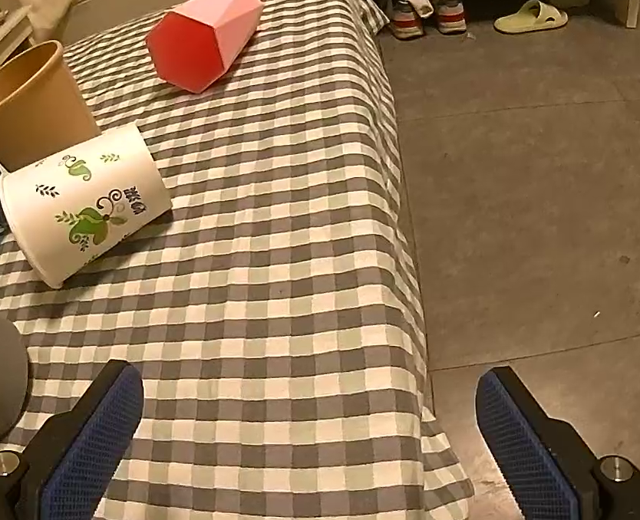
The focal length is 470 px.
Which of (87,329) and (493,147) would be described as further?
(493,147)

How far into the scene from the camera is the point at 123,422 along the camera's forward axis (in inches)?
3.93

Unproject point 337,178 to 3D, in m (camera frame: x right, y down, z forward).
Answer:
(0.009, -0.042, 0.243)

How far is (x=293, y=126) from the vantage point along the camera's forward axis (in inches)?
10.92

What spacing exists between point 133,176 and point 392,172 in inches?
6.25

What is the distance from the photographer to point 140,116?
1.080 feet

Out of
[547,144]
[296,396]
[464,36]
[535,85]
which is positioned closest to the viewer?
[296,396]

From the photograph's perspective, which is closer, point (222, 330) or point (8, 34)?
point (222, 330)

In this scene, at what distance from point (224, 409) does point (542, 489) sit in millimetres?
134

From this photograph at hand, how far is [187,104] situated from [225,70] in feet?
0.128

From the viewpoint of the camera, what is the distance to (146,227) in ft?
0.835

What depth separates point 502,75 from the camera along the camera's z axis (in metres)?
1.079

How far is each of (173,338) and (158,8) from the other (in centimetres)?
121.5

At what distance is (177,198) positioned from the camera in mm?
263

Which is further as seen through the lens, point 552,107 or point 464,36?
point 464,36

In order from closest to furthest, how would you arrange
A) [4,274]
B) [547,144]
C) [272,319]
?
[272,319], [4,274], [547,144]

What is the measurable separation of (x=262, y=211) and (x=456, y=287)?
1.949 feet

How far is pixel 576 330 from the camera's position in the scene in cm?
67.2

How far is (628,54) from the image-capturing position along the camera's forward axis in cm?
105.0

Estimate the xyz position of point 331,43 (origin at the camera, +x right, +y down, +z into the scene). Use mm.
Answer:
(9, -163, 331)

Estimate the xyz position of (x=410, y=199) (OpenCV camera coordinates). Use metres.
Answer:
(0.178, -0.118, 0.908)

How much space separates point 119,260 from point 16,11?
51.10 inches

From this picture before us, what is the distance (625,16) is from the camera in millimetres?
1106
